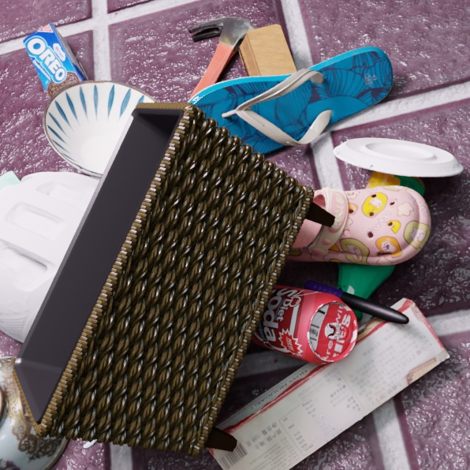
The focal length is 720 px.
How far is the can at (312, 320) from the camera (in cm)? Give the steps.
Endpoints: (264, 310), (356, 341)
Actual size ≈ 10.8 cm
Apparent size = √((356 − 264)² + (341 − 310)²) = 97 px
Depth = focal length × actual size ÷ apparent size = 720 × 10.8 ÷ 97 = 80.2 cm
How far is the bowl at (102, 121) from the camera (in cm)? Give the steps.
Endpoints: (125, 84), (70, 164)
Actual size ≈ 13.3 cm
Apparent size = √((125 − 70)² + (164 − 84)²) = 97 px
Depth = focal length × actual size ÷ apparent size = 720 × 13.3 ÷ 97 = 98.7 cm
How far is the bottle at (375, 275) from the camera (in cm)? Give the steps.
Endpoints: (400, 175), (357, 295)
Actual size ≈ 15.1 cm
Apparent size = √((400 − 357)² + (295 − 175)²) = 127 px
Depth = focal length × actual size ÷ apparent size = 720 × 15.1 ÷ 127 = 85.6 cm
